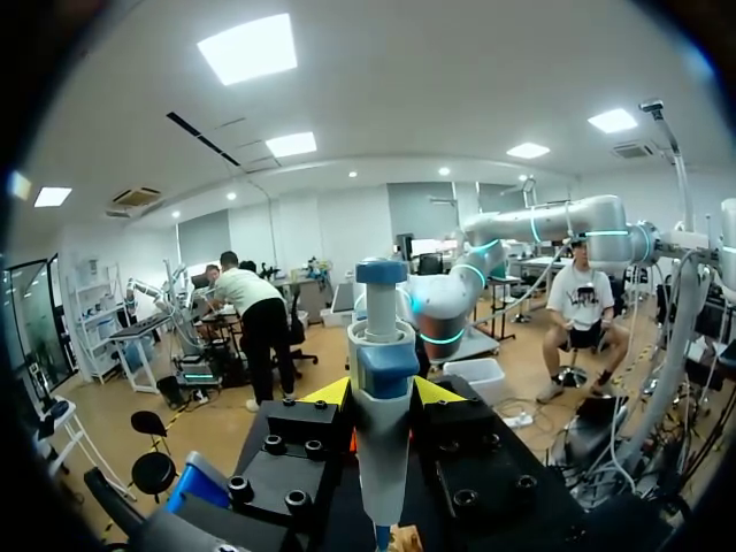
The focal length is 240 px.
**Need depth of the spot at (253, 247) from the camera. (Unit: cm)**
It's roughly 487.3 cm from the lens.

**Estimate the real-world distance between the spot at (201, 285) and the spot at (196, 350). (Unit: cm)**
266.0 cm or so.

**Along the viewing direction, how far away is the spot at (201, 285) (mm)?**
Maybe 4087 mm.

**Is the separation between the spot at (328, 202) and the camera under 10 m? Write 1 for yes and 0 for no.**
1

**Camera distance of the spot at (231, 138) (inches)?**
Looks like 76.6 in.

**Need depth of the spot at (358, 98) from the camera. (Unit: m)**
Approximately 1.799 m.

